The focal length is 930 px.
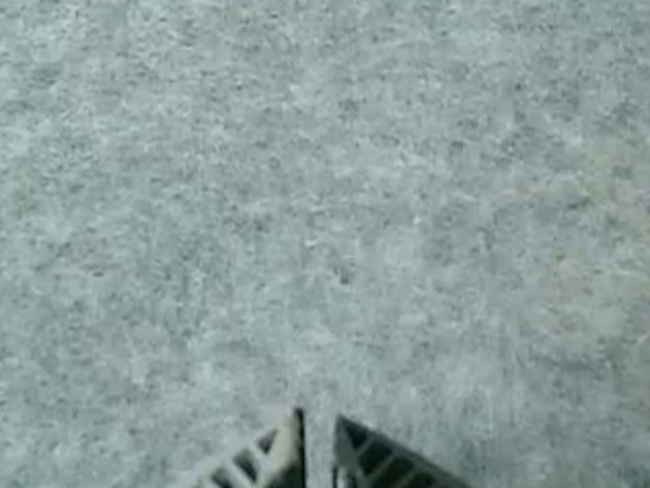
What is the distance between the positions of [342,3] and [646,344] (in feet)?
0.444

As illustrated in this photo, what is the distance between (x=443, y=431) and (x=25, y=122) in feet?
0.465

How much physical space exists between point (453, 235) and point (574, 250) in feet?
0.101

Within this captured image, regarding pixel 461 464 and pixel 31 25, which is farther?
pixel 31 25

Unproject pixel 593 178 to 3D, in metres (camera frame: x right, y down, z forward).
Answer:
(0.070, -0.017, 0.238)

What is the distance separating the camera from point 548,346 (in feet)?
0.703

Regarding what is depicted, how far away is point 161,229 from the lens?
0.240 m

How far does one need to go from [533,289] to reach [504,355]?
0.019 m

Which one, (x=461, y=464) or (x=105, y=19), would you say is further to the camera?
(x=105, y=19)

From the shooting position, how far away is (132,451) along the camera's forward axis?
20.5 centimetres

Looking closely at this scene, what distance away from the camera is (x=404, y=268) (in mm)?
230

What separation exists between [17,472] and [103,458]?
0.71 inches

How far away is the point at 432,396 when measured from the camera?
212 mm

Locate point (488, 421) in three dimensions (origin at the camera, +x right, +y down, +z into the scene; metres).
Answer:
(0.037, 0.040, 0.207)

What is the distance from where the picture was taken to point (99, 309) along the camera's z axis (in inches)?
8.91

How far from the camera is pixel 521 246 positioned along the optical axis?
0.751 feet

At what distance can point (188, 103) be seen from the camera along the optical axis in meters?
0.261

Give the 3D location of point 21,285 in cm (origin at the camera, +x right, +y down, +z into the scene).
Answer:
(-7.4, 1.0, 23.5)

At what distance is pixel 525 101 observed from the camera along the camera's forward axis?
10.10 inches

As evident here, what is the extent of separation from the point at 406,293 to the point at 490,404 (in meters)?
0.035
